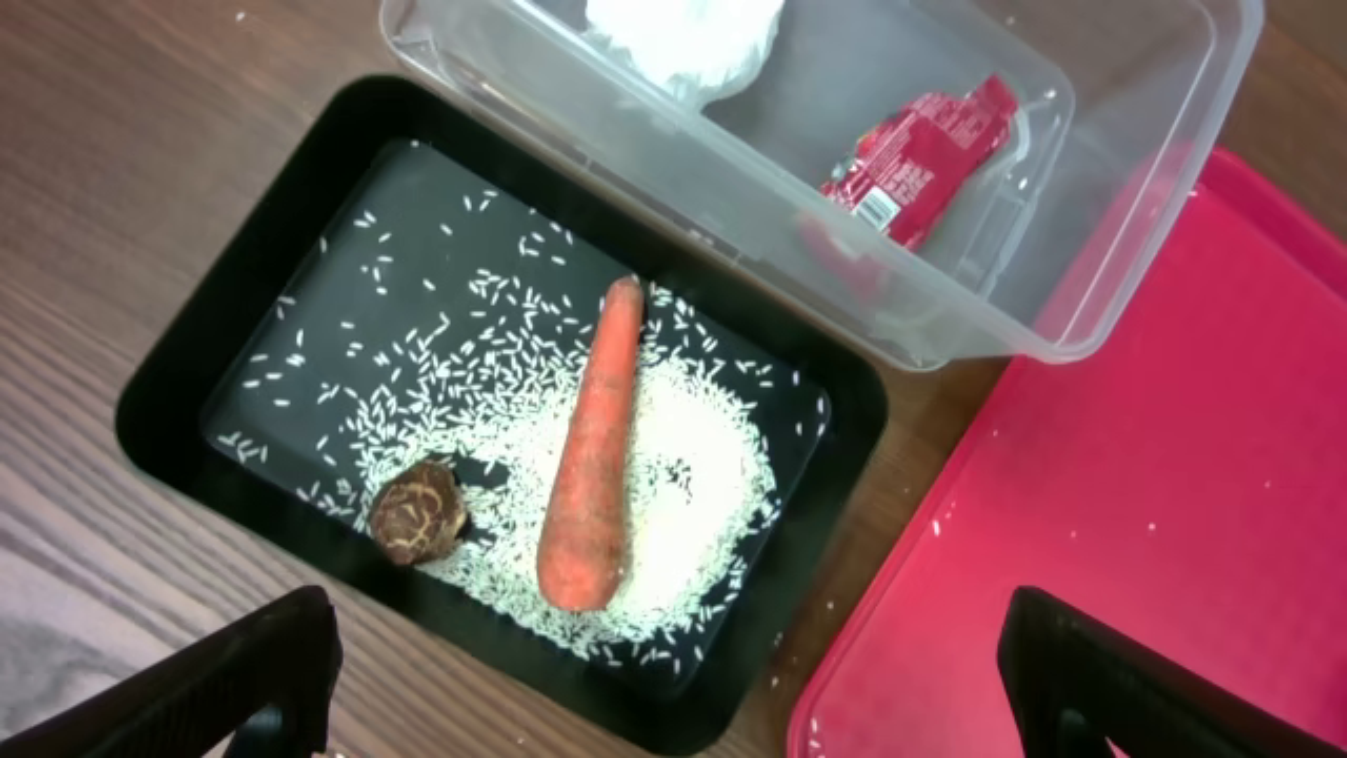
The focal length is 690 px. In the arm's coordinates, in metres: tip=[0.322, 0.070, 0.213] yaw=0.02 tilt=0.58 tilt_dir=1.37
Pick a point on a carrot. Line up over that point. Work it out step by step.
Carrot: pixel (581, 548)
Where the gripper would land: (605, 513)
Error right in the picture: about -0.009 m
Error up in the picture: about -0.014 m
Picture right, in the arm's axes = (cos(yaw), sin(yaw)) = (cos(0.02), sin(0.02)) = (1.000, 0.020)
Picture up, in the arm's axes = (-sin(yaw), cos(yaw)) = (-0.020, 1.000)
Move = error right * picture right + error up * picture up = -0.009 * (1.000, 0.020) + (-0.014) * (-0.020, 1.000) = (-0.009, -0.014) m
Goal = tip + move = (0.322, 0.070) + (-0.009, -0.014) = (0.313, 0.056) m
Distance to move = sqrt((-0.009)^2 + (-0.014)^2) = 0.017 m
Already lined up (within 0.02 m)? 0.017 < 0.02, so yes
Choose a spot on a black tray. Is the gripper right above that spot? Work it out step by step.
Black tray: pixel (371, 165)
Where the gripper would land: (605, 513)
Error right in the picture: about -0.109 m
Error up in the picture: about 0.155 m
Picture right, in the arm's axes = (cos(yaw), sin(yaw)) = (cos(0.02), sin(0.02)) = (1.000, 0.020)
Picture up, in the arm's axes = (-sin(yaw), cos(yaw)) = (-0.020, 1.000)
Move = error right * picture right + error up * picture up = -0.109 * (1.000, 0.020) + 0.155 * (-0.020, 1.000) = (-0.112, 0.153) m
Goal = tip + move = (0.322, 0.070) + (-0.112, 0.153) = (0.210, 0.223) m
Distance to move = sqrt((-0.112)^2 + 0.153^2) = 0.190 m
Lined up (within 0.02 m)? 0.190 >= 0.02, so no
